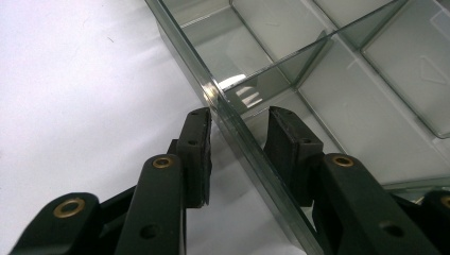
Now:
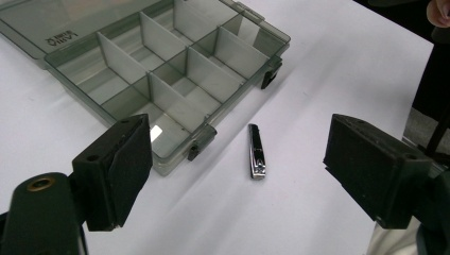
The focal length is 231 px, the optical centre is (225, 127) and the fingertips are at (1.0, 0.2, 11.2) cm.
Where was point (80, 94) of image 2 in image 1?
[181, 45]
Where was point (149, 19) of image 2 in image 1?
out of view
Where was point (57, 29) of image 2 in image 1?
out of view
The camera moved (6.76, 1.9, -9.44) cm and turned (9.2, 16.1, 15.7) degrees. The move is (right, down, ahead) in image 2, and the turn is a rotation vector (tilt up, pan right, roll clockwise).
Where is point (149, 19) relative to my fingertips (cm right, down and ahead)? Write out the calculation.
In image 1: out of view, so can't triangulate
Depth ≈ 22.1 cm
Right of the camera = (x - centre x) * depth / focal length = (149 - 225) * 22.1 / 231 = -7.3 cm
Down from the camera = (y - centre y) * depth / focal length = (19 - 127) * 22.1 / 231 = -10.3 cm
From the fingertips = (right, down, depth) - fingertips = (-7.3, -10.3, 22.1) - (1.0, 0.2, 11.2) = (-8.3, -10.5, 10.9) cm
Would closing now pinch that exact spot? no
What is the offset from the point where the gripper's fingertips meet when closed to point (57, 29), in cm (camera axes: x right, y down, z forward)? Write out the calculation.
In image 1: out of view, so can't triangulate
Depth ≈ 22.7 cm
Right of the camera ≈ -16.6 cm
Down from the camera ≈ -9.8 cm
From the fingertips = (right, down, depth) - fingertips = (-16.6, -9.8, 22.7) - (1.0, 0.2, 11.2) = (-17.6, -10.0, 11.5) cm
Would closing now pinch that exact spot? no
